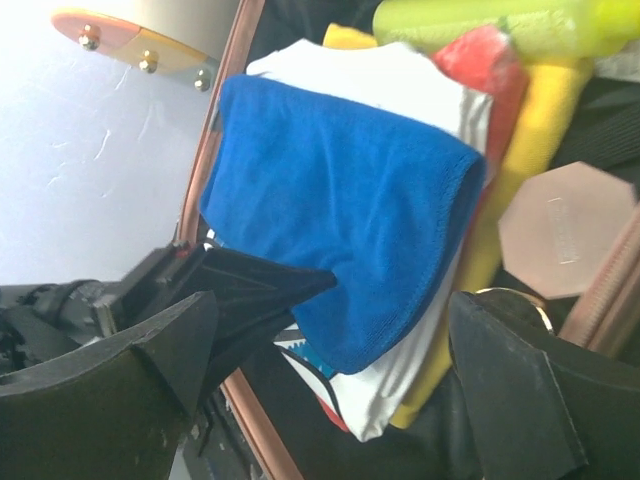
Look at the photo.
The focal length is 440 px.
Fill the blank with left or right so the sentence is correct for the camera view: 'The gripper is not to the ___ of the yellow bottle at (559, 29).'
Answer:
right
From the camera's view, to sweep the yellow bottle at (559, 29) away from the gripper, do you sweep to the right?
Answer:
yes
